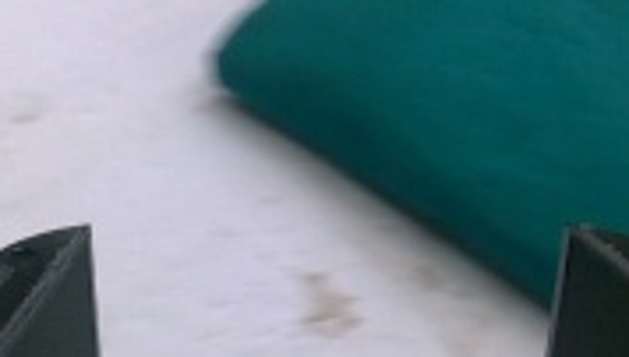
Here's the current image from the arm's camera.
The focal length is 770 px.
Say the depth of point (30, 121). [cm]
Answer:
24.9 cm
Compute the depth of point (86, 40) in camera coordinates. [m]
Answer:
0.289 m
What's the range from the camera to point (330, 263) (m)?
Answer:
0.217 m
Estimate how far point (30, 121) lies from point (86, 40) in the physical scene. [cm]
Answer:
5.2 cm
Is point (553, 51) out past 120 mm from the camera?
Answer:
Yes
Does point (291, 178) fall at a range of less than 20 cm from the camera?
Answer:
No
